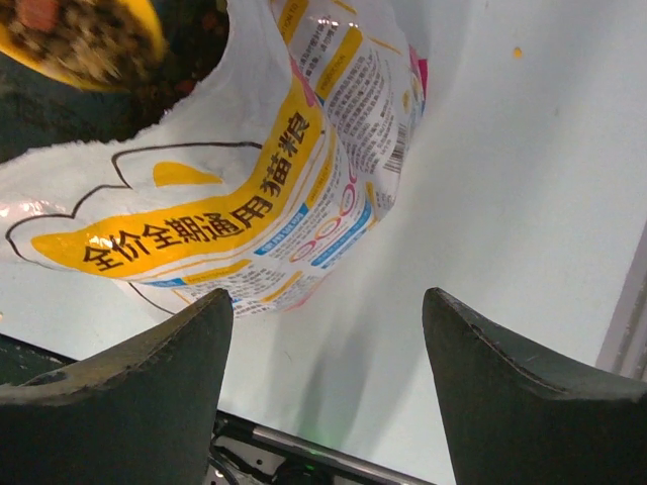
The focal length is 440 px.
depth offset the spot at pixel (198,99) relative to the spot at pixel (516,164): -28 cm
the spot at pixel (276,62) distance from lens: 14 cm
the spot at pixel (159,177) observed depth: 15 cm
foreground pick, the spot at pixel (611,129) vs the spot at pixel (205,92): the spot at pixel (205,92)
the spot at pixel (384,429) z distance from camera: 44 cm
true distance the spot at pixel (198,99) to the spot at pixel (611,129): 41 cm
